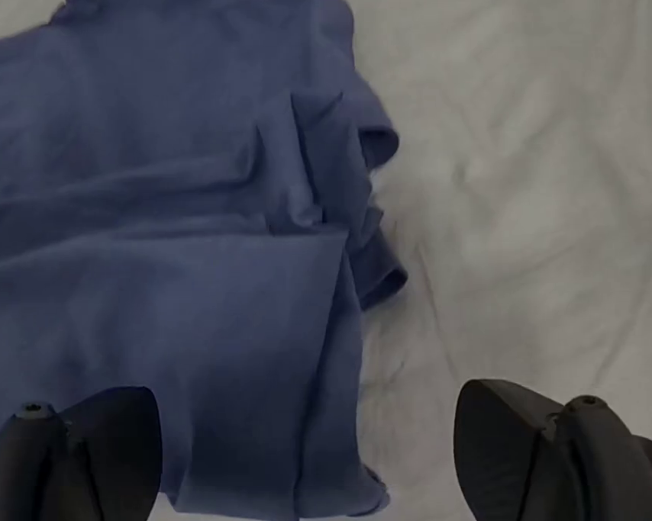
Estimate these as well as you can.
The depth at the spot at (x=173, y=121) is 22 cm.
The depth at the spot at (x=80, y=217) is 19 cm.
The depth at the spot at (x=601, y=6) is 24 cm.
The depth at the spot at (x=593, y=372) is 15 cm.
The depth at the spot at (x=456, y=109) is 22 cm.
The depth at the spot at (x=605, y=331) is 16 cm.
The spot at (x=201, y=135) lies at roughly 21 cm from the camera.
